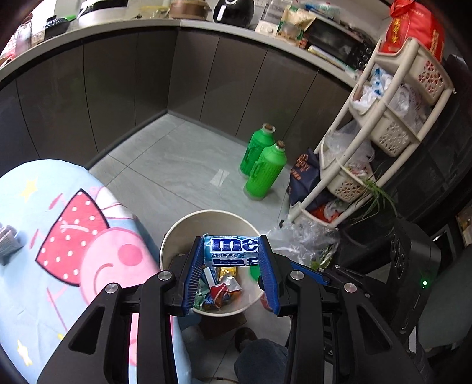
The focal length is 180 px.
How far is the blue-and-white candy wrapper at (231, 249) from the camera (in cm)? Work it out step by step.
Actual size ~ 2.2 cm
Opposite edges: (231, 235), (231, 266)
Size in pixels = 266 - 235 = 31 px
Depth = focal length * actual size / size in pixels = 180 * 2.2 / 31 = 12.8 cm
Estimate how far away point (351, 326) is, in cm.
4.2
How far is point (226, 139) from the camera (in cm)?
128.9
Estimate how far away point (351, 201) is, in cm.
64.6
